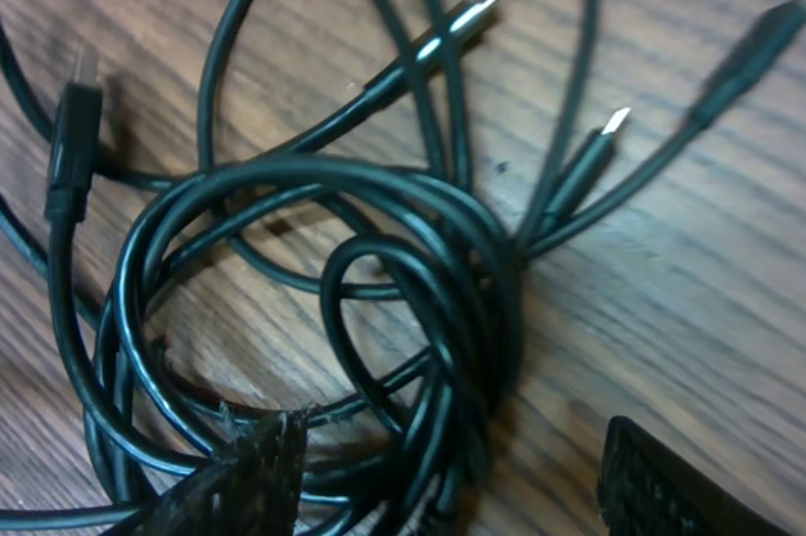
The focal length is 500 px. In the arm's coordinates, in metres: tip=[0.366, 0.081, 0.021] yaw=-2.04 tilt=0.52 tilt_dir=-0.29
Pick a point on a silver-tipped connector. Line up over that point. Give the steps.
Silver-tipped connector: pixel (619, 120)
Going straight down, the gripper lands at: (467, 419)
Offset right in the picture: about 0.038 m
Offset up in the picture: about 0.072 m
Picture right, in the arm's axes = (cos(yaw), sin(yaw)) = (cos(-2.04), sin(-2.04)) = (-0.452, -0.892)
Picture up, in the arm's axes = (-sin(yaw), cos(yaw)) = (0.892, -0.452)
Move = offset right * picture right + offset up * picture up = 0.038 * (-0.452, -0.892) + 0.072 * (0.892, -0.452) = (0.047, -0.066) m
Target = tip + move = (0.366, 0.081) + (0.047, -0.066) = (0.413, 0.015) m
Length of the move = sqrt(0.047^2 + (-0.066)^2) = 0.081 m
Lined up before the move (within 0.02 m)? 0.081 >= 0.02, so no
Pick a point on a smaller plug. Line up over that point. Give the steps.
Smaller plug: pixel (81, 101)
Going straight down, the gripper lands at: (467, 419)
Offset right in the picture: about -0.104 m
Offset up in the picture: about 0.079 m
Picture right, in the arm's axes = (cos(yaw), sin(yaw)) = (cos(-2.04), sin(-2.04)) = (-0.452, -0.892)
Picture up, in the arm's axes = (-sin(yaw), cos(yaw)) = (0.892, -0.452)
Move = offset right * picture right + offset up * picture up = -0.104 * (-0.452, -0.892) + 0.079 * (0.892, -0.452) = (0.117, 0.057) m
Target = tip + move = (0.366, 0.081) + (0.117, 0.057) = (0.483, 0.138) m
Length of the move = sqrt(0.117^2 + 0.057^2) = 0.130 m
Lined up before the move (within 0.02 m)? 0.130 >= 0.02, so no
